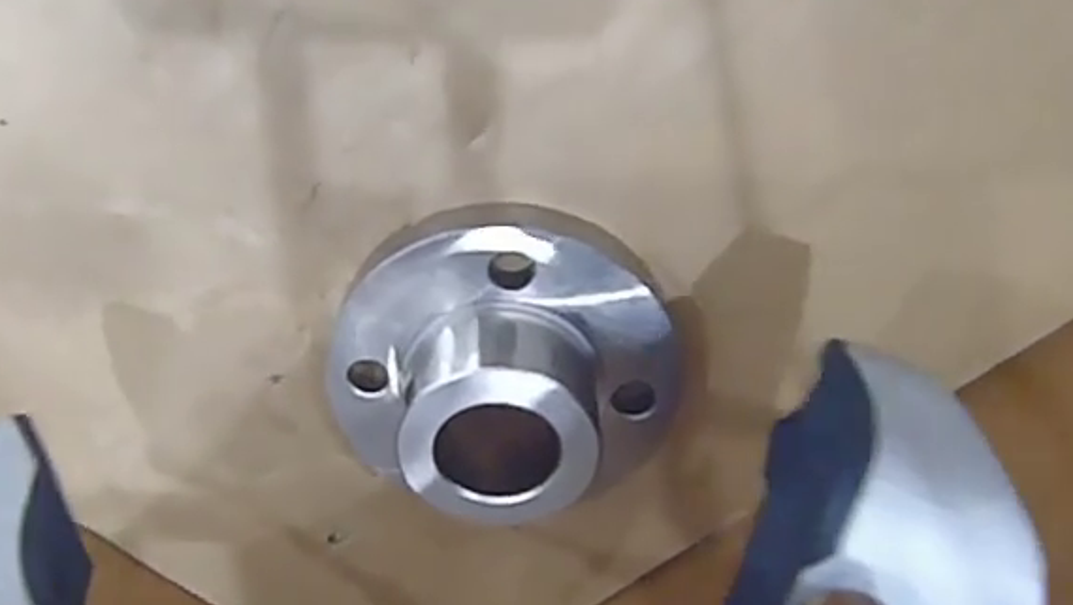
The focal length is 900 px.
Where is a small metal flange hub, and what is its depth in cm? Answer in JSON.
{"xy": [499, 372], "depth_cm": 12.3}
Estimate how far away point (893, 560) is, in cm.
8.6
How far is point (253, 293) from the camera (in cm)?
14.4
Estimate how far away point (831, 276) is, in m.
0.132
